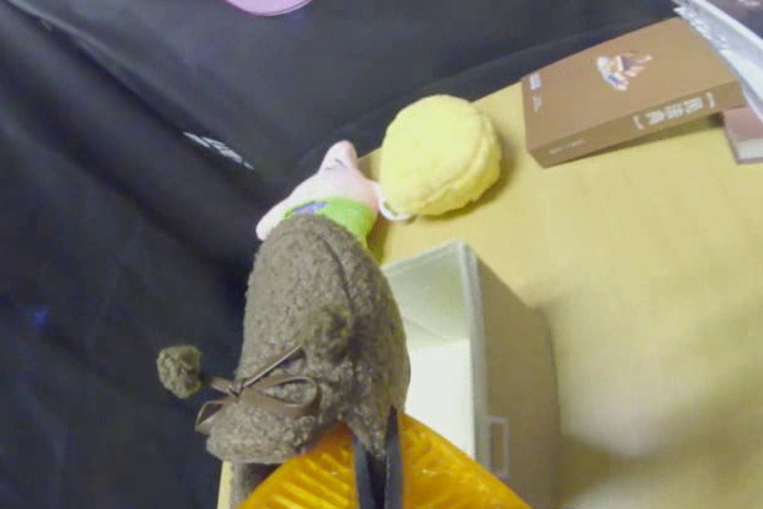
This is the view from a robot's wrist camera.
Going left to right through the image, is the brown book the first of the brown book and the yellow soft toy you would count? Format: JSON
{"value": "no"}
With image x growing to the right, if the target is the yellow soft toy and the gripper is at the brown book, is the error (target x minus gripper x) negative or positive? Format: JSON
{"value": "negative"}
